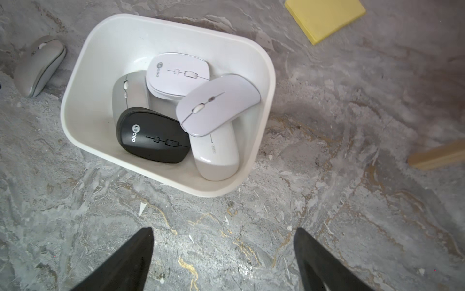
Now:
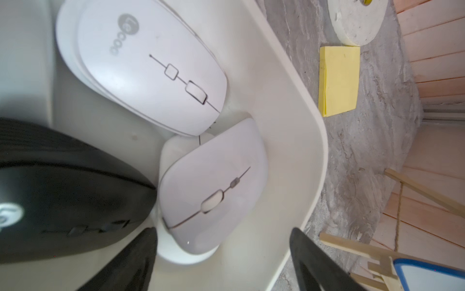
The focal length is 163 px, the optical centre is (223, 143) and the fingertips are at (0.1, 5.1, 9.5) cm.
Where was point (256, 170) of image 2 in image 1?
[232, 92]
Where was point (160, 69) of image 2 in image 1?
[172, 73]
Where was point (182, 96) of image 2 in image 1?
[184, 78]
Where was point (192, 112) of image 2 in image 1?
[192, 84]
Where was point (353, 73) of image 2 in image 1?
out of view
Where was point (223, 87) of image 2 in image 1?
[206, 67]
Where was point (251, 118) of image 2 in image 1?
[233, 74]
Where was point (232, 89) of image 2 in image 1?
[214, 66]
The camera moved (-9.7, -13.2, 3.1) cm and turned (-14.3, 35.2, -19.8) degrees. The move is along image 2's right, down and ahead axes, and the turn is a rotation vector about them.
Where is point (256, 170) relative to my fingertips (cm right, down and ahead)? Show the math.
Same point in image 1: (232, 92)
Lens distortion: small
Corrected for the turn = (232, 92) rotated by (14.3, -35.2, 19.8) degrees = (149, 18)
Disparity in y = 18 − 170 = -152 px
Pixels from centre = 18 − 143 = -125 px
Depth = (focal length × move down − pixels from centre × move ahead) ÷ disparity = (163 × (-13.2) − (-125) × 3.1) ÷ (-152) = (-2151.6 − (-387.5)) ÷ (-152) = -1764.1 ÷ (-152) = 11.6 cm
Right of the camera = (x − centre x) × depth ÷ focal length = (256 − 223) × 11.6 ÷ 163 = 2.3 cm
Down from the camera = (y − centre y) × depth ÷ focal length = (170 − 143) × 11.6 ÷ 163 = 1.9 cm
From the fingertips = (right, down, depth) − fingertips = (2.3, 1.9, 11.6) − (0.1, 5.1, 9.5) = (2.2, -3.2, 2.1) cm
Would closing now pinch that exact spot? no
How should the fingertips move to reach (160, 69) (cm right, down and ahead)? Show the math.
Same point in image 1: (172, 73)
Lens distortion: small
Corrected for the turn = (172, 73) rotated by (14.3, -35.2, 19.8) degrees = (48, -94)
Disparity in y = -94 − 69 = -163 px
Pixels from centre = -94 − 143 = -237 px
Depth = (focal length × move down − pixels from centre × move ahead) ÷ disparity = (163 × (-13.2) − (-237) × 3.1) ÷ (-163) = (-2151.6 − (-734.7)) ÷ (-163) = -1416.9 ÷ (-163) = 8.7 cm
Right of the camera ≈ -3.3 cm
Down from the camera ≈ -3.7 cm
From the fingertips = (right, down, depth) − fingertips = (-3.3, -3.7, 8.7) − (0.1, 5.1, 9.5) = (-3.4, -8.8, -0.8) cm
Would closing now pinch that exact spot? no
